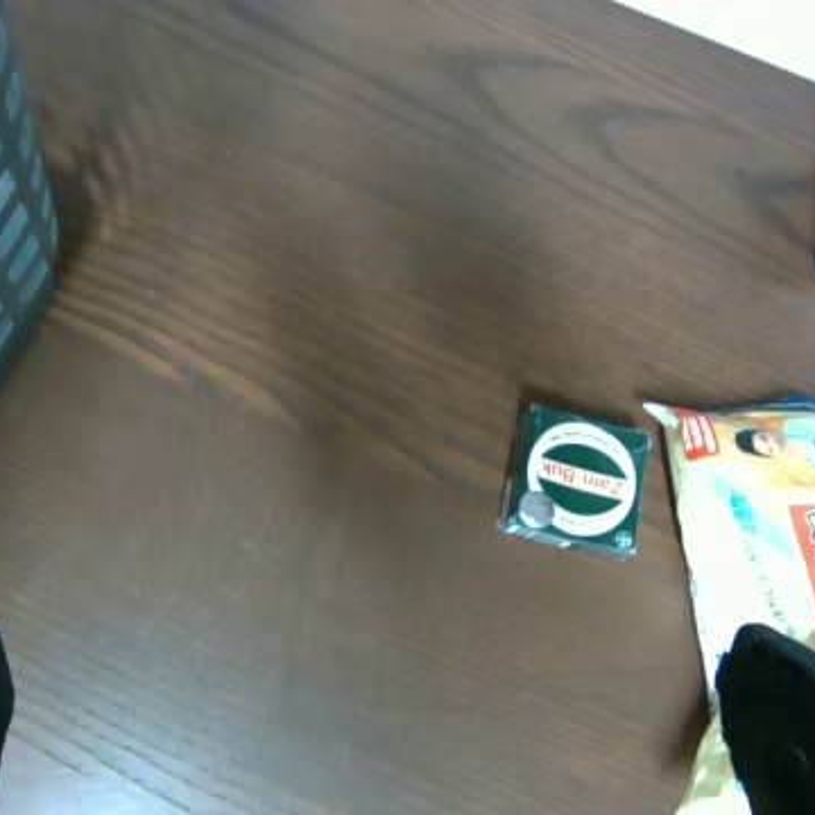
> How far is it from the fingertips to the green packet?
11.2 in
